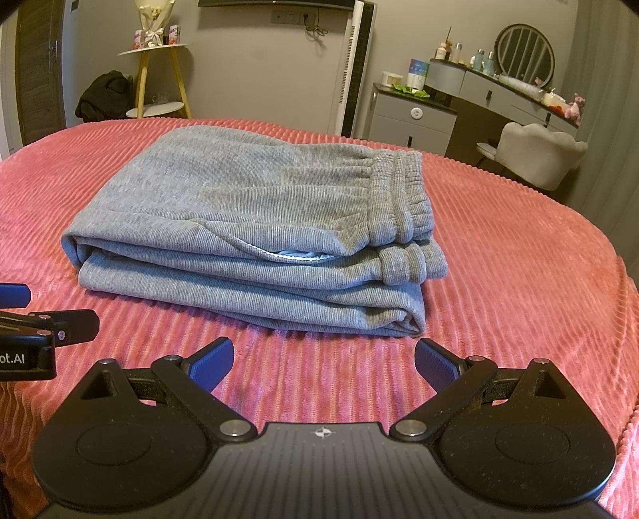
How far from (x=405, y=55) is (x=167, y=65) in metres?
1.506

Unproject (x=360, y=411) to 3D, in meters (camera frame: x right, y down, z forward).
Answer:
(0.024, 0.091, 0.178)

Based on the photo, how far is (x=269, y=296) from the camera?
0.676ft

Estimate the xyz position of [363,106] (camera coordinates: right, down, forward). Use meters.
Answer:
(0.213, -0.905, 1.438)

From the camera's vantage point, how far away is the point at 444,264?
20.3cm

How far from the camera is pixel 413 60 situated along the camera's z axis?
129.1 centimetres

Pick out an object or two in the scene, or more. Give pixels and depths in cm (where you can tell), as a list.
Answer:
- grey dresser (411, 120): 124.5 cm
- red ribbed bedspread (519, 272): 31.6 cm
- round mirror (523, 52)
- yellow-legged side table (160, 80): 148.2 cm
- pale chair (539, 156): 101.3 cm

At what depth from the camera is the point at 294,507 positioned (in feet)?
0.133

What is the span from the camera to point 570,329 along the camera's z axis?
256 mm

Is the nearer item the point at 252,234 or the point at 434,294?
the point at 252,234

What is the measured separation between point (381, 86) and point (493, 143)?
0.658 meters

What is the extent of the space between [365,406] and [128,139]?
0.595 m

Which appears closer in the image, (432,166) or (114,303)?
(114,303)

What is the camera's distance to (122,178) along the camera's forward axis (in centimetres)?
22.8

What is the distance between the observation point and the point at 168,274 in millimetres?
202

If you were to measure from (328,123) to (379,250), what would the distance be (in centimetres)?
176.6

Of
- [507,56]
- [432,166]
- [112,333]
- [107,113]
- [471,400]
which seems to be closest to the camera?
[471,400]

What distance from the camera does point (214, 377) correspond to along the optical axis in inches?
4.00
